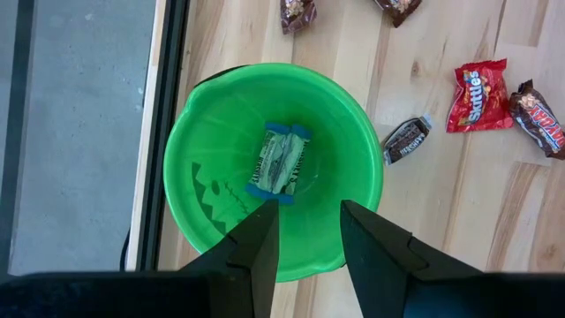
Please report the distance between the fingertips and the red packet seen at (x=479, y=113). 30.2 cm.
Which direction, left or right, aligns the end effector with the dark brown candy bar seen at (x=409, y=135)? Right.
Please give the three-axis offset from the jaws to the green bucket seen at (x=279, y=93). Left by 1.6 cm, up by 2.6 cm, forward by 15.6 cm.
